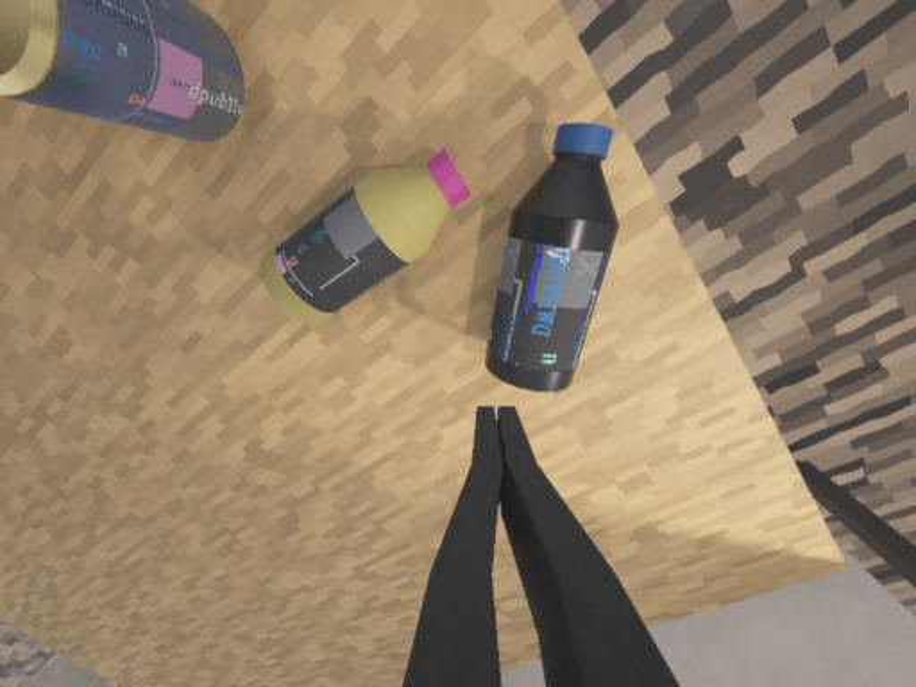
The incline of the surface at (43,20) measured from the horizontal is 45°.
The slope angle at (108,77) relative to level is 90°.
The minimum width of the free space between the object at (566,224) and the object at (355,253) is 3cm.
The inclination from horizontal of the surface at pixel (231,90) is 90°.
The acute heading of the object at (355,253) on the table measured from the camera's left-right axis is 32°.
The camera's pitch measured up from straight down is 23°.
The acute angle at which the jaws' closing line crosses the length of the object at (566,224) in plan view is 83°.
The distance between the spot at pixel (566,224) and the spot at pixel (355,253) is 12cm.
